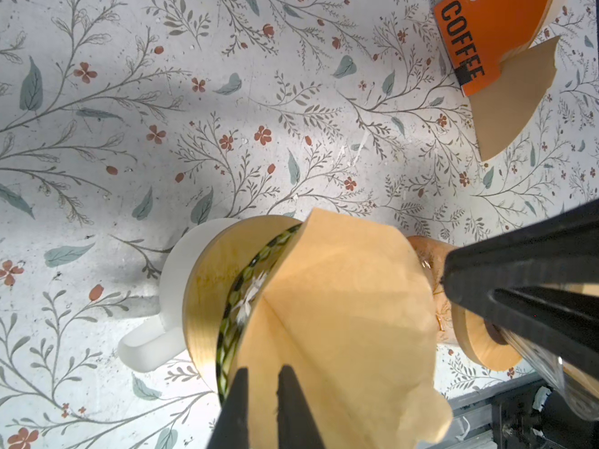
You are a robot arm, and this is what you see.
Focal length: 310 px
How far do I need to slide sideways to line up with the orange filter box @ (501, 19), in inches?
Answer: Right by 10.4 inches
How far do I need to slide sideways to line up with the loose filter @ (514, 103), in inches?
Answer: Right by 11.4 inches
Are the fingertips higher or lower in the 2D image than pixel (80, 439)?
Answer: Higher
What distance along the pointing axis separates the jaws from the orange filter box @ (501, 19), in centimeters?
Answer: 31.8 centimeters
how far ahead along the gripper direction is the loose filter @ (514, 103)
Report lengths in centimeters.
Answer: 29.5 centimeters
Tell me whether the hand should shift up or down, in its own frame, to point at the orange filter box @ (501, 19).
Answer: Up
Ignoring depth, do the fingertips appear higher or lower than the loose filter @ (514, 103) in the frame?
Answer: Lower
